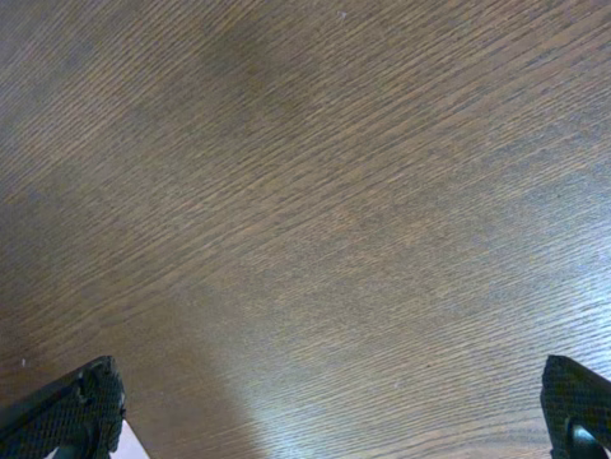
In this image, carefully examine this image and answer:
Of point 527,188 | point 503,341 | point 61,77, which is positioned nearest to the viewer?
point 527,188

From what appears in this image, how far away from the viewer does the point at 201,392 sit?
0.277 metres

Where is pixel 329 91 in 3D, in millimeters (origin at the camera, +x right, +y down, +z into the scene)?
(12, -68, 202)

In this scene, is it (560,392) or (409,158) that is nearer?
(560,392)

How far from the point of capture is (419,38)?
18.4 cm

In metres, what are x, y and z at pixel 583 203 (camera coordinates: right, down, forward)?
(0.128, -0.012, 0.183)

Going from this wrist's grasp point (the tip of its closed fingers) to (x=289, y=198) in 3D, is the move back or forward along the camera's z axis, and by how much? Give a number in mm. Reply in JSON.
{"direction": "forward", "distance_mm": 128}

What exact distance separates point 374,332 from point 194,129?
0.491ft

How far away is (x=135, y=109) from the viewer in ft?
0.767

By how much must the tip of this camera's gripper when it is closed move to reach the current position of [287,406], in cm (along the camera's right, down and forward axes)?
(-1.5, 7.7, 16.6)

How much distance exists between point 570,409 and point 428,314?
0.138 m

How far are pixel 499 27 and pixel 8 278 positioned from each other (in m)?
0.341

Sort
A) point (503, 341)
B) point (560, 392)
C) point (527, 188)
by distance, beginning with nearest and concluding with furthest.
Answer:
point (560, 392) → point (527, 188) → point (503, 341)

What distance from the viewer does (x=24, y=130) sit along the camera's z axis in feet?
0.851

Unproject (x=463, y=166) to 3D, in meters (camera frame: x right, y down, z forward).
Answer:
(0.076, -0.030, 0.193)

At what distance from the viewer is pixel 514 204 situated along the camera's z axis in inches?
7.55

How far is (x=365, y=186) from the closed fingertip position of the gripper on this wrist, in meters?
0.131

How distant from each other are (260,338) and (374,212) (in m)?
0.106

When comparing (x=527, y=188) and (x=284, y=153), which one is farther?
(x=284, y=153)

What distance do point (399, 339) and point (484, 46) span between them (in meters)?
0.152

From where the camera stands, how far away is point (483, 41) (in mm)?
177

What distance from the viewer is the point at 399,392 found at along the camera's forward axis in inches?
9.29

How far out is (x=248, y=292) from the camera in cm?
24.6

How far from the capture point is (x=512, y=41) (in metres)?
0.174

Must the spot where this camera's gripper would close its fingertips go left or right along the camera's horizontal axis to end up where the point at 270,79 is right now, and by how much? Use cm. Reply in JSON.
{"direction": "left", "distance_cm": 2.1}

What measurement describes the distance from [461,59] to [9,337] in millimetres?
355

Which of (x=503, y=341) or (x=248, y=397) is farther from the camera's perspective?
(x=248, y=397)
